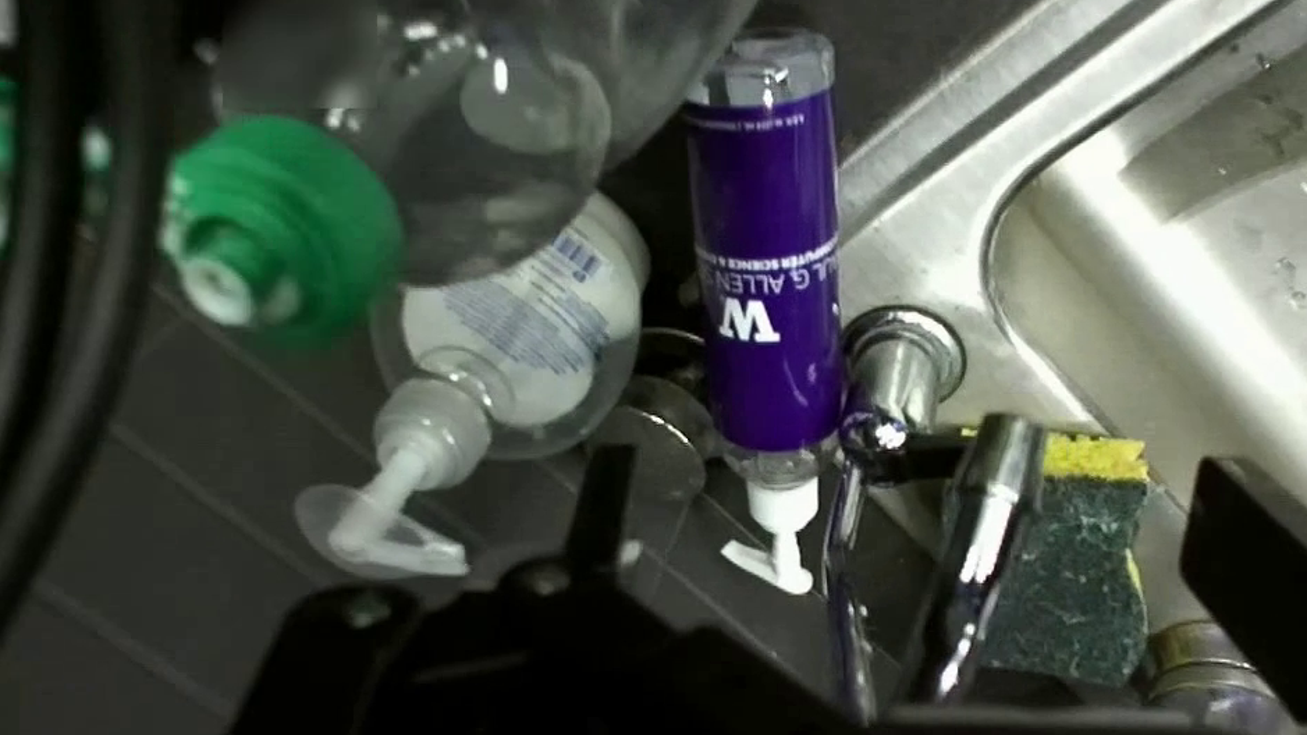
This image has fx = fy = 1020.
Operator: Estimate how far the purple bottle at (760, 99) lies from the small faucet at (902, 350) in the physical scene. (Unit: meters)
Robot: Close to 0.118 meters.
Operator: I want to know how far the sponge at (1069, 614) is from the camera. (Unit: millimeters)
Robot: Roughly 402 millimeters.
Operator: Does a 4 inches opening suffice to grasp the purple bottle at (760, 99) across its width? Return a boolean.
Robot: True
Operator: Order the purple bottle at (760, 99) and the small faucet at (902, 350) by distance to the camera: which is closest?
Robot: Going with the purple bottle.
